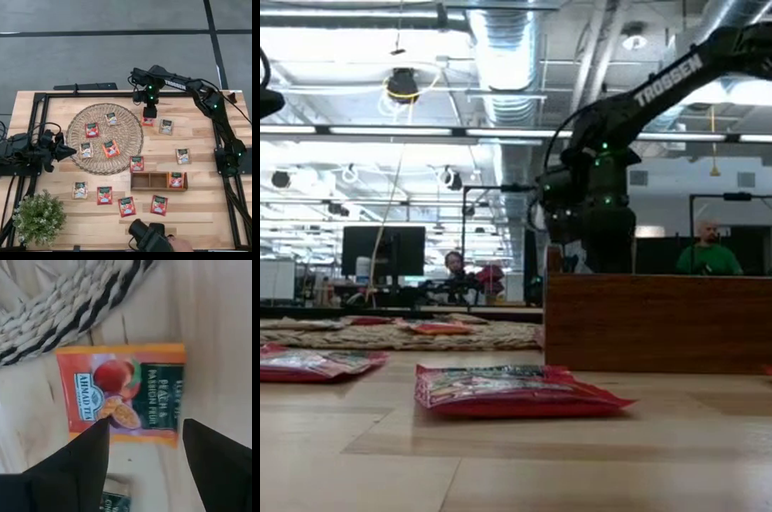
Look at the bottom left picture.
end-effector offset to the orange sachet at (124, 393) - left: 0.011 meters, then up: 0.008 meters, then forward: 0.020 meters
